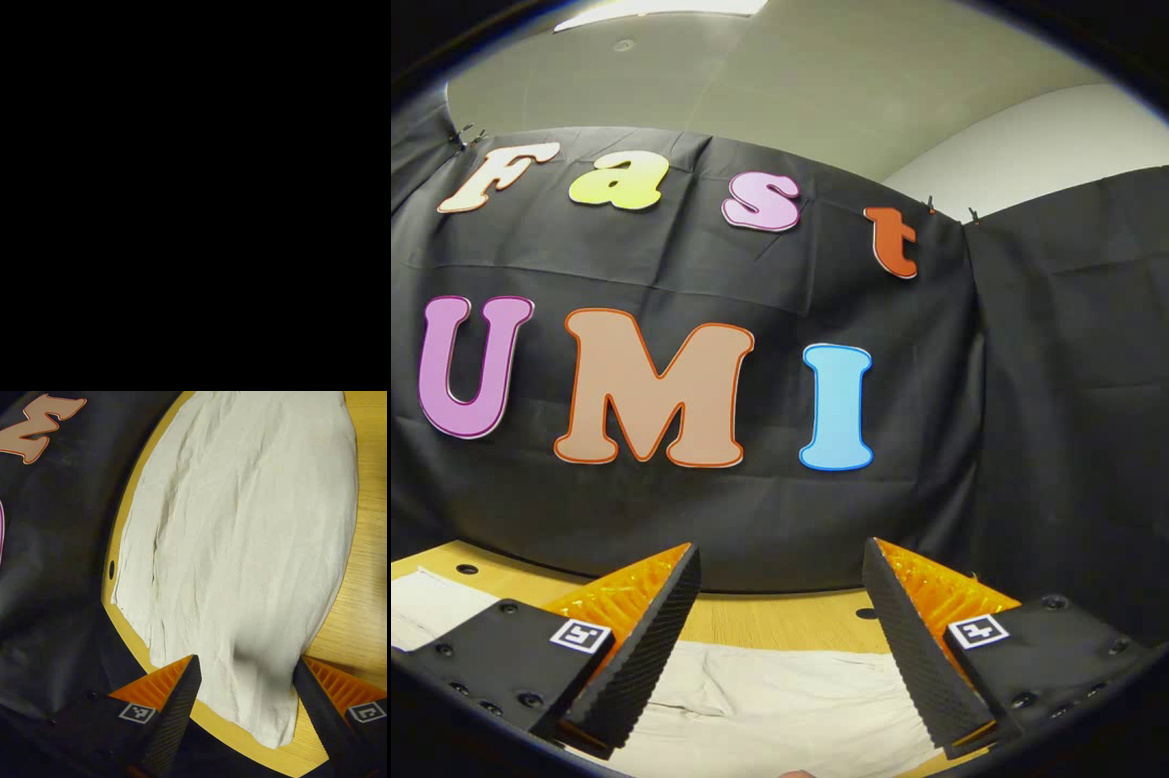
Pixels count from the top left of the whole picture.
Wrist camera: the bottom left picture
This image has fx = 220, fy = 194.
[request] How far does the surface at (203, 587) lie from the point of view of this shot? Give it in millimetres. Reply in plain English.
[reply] I'd estimate 205 mm.
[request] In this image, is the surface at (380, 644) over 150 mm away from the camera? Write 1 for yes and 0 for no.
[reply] 0
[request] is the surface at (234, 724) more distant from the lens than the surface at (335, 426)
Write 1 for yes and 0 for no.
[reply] 1
